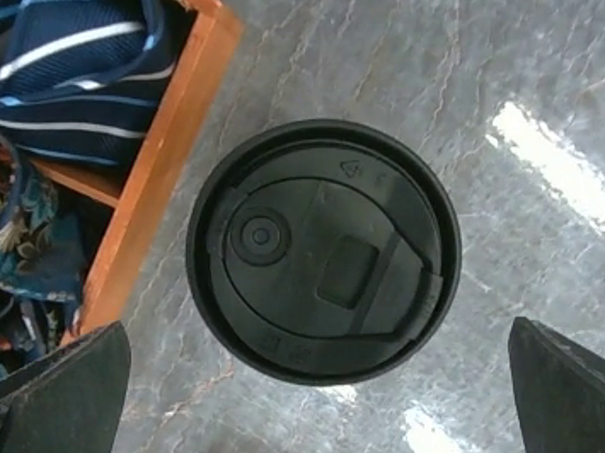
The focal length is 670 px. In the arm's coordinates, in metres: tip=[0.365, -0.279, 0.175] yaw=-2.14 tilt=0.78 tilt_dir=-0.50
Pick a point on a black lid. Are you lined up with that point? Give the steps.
Black lid: at (324, 230)
Going straight down, the gripper lands at: (333, 294)
Gap right in the picture ≈ -0.004 m
Gap up in the picture ≈ 0.020 m
Picture right, in the arm's axes = (cos(yaw), sin(yaw)) = (cos(-2.14), sin(-2.14)) = (-0.539, -0.842)
Picture up, in the arm's axes = (-sin(yaw), cos(yaw)) = (0.842, -0.539)
Move = gap right × picture right + gap up × picture up = -0.004 × (-0.539, -0.842) + 0.020 × (0.842, -0.539) = (0.019, -0.007) m
New position = tip + move = (0.365, -0.279) + (0.019, -0.007) = (0.384, -0.286) m
Length of the move = √(0.019² + (-0.007)²) = 0.02025 m
Lined up (within 0.02 m)? 0.02025 ≥ 0.02, so no
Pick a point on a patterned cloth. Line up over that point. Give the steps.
Patterned cloth: at (40, 43)
Going straight down, the gripper lands at: (333, 294)
Gap right in the picture ≈ -0.105 m
Gap up in the picture ≈ 0.085 m
Picture right, in the arm's axes = (cos(yaw), sin(yaw)) = (cos(-2.14), sin(-2.14)) = (-0.539, -0.842)
Picture up, in the arm's axes = (-sin(yaw), cos(yaw)) = (0.842, -0.539)
Move = gap right × picture right + gap up × picture up = -0.105 × (-0.539, -0.842) + 0.085 × (0.842, -0.539) = (0.128, 0.043) m
New position = tip + move = (0.365, -0.279) + (0.128, 0.043) = (0.493, -0.236) m
Length of the move = √(0.128² + 0.043²) = 0.135 m
Lined up before the move (within 0.02 m)? 0.135 ≥ 0.02, so no
